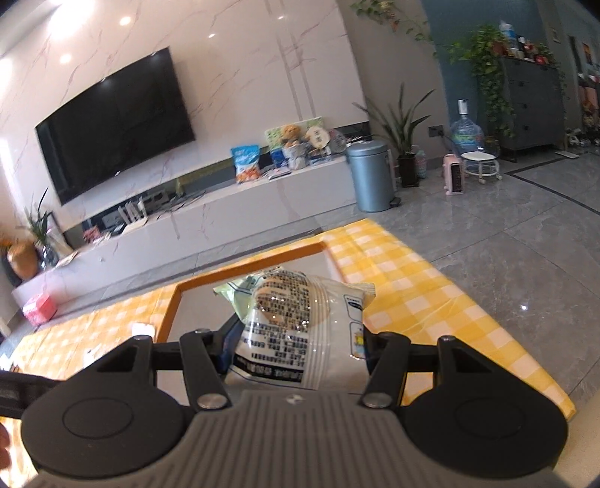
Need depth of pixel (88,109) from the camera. From the lens, pixel (88,109) is about 1.33 m away.
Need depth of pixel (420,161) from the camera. From the lens, pixel (420,161) is about 1.85 m away.
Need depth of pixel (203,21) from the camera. From the lens, pixel (203,21) is about 1.32 m away.
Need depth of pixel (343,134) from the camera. From the lens, pixel (343,134) is about 1.86 m away.
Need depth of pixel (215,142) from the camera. From the lens, pixel (215,142) is about 1.73 m away.
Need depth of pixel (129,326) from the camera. From the lens, pixel (129,326) is about 0.51 m away.
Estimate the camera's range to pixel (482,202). The scene depth at pixel (482,202) is 1.40 m.
